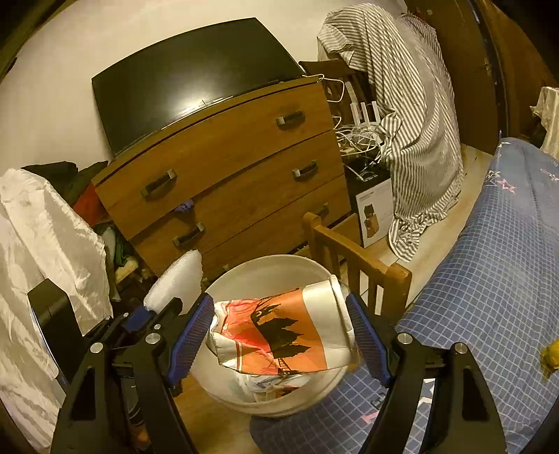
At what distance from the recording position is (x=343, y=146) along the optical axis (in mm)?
836

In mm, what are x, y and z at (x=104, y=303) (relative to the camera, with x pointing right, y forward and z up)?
(-551, 486, -205)

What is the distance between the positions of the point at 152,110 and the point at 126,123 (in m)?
0.110

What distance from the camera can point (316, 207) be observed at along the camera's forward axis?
0.799 metres

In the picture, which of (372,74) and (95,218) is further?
(372,74)

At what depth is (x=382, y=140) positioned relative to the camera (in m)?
0.883

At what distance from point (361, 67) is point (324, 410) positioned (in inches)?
58.02

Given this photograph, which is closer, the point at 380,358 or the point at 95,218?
the point at 380,358

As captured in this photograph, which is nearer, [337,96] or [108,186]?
[108,186]

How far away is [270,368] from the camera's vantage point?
0.104m

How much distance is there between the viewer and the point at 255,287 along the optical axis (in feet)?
1.280

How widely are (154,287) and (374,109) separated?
1.160 m

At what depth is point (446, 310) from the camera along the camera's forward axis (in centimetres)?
20.7

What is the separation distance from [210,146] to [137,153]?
8.05 inches

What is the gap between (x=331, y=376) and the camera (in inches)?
7.76

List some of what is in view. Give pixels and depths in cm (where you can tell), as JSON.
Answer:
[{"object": "orange-and-white printed wrapper", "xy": [283, 335], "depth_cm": 10.7}, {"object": "foam", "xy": [176, 283], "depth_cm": 20.4}, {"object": "yellow wrapper", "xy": [550, 356]}]

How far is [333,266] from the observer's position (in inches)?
17.44

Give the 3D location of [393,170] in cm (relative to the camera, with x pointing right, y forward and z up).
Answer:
(52.0, 84.5, 30.6)
